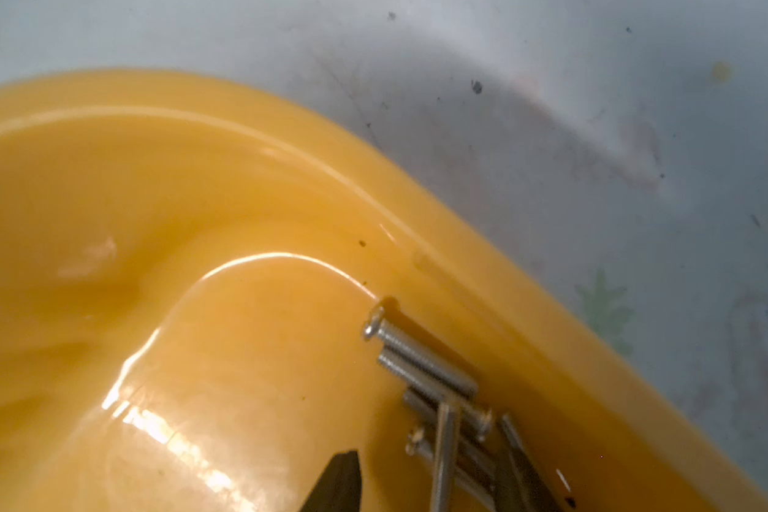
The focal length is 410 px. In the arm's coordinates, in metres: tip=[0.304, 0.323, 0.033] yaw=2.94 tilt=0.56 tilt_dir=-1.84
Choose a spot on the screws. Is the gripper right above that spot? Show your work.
Screws: at (439, 487)
Going straight down, the gripper lands at: (418, 449)
Offset right in the picture ≈ 0.005 m
Offset up in the picture ≈ -0.006 m
Picture right, in the arm's axes = (cos(yaw), sin(yaw)) = (cos(2.94), sin(2.94)) = (-0.980, 0.200)
Picture up, in the arm's axes = (-sin(yaw), cos(yaw)) = (-0.200, -0.980)
Move = offset right · picture right + offset up · picture up = 0.005 · (-0.980, 0.200) + (-0.006) · (-0.200, -0.980) = (-0.004, 0.007) m
Goal = tip + move = (0.304, 0.323) + (-0.004, 0.007) = (0.300, 0.330) m
Distance to move = √((-0.004)² + 0.007²) = 0.008 m
Lined up (within 0.02 m)? 0.008 < 0.02, so yes
